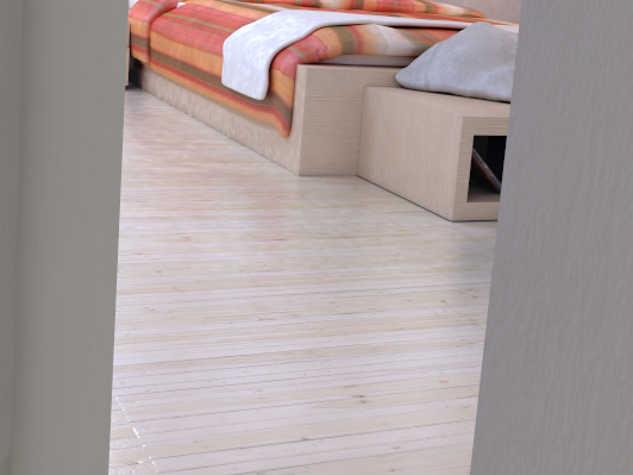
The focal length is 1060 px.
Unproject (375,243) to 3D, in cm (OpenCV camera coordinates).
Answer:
(15, 1, 269)

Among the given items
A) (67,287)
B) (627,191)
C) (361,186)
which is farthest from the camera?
(361,186)

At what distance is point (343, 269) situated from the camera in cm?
244

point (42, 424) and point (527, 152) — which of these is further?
point (42, 424)

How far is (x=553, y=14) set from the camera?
0.85 meters

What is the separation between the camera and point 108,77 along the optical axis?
2.49 feet

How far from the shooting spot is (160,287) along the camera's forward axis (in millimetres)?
2209

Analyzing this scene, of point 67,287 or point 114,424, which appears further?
point 114,424

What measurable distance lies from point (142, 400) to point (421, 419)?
43 cm

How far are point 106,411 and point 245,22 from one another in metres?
3.44

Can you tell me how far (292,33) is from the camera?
12.0 feet

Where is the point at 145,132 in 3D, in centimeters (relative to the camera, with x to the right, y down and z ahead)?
(-65, -40, 408)

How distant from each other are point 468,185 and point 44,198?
2.08 metres

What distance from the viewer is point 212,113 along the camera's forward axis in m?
4.31

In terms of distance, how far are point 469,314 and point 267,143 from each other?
1.71 meters

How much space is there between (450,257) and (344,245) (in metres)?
0.27

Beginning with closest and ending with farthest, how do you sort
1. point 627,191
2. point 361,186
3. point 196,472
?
point 627,191, point 196,472, point 361,186

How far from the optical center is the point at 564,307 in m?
0.85

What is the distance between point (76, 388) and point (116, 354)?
964 mm

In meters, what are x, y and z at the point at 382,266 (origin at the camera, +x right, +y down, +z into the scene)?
(0.16, 0.07, 2.49)

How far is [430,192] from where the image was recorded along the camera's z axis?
10.2ft

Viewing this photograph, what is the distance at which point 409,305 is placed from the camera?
2210mm
